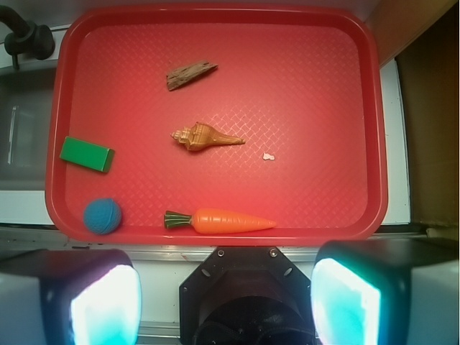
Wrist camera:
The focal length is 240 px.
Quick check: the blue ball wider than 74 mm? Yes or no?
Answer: No
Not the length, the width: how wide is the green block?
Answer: 28 mm
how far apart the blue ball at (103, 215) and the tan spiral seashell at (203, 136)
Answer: 141 mm
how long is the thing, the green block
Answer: 63 mm
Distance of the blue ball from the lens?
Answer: 255 mm
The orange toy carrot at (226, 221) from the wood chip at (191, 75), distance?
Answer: 181 mm
